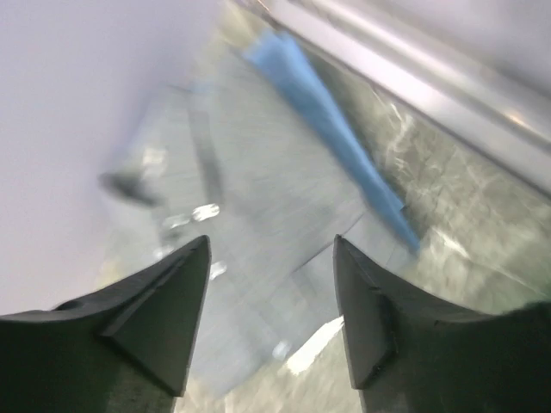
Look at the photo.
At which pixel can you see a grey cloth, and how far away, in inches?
(258, 181), 10.0 inches
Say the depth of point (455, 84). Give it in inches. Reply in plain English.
Estimated at 9.2 inches.
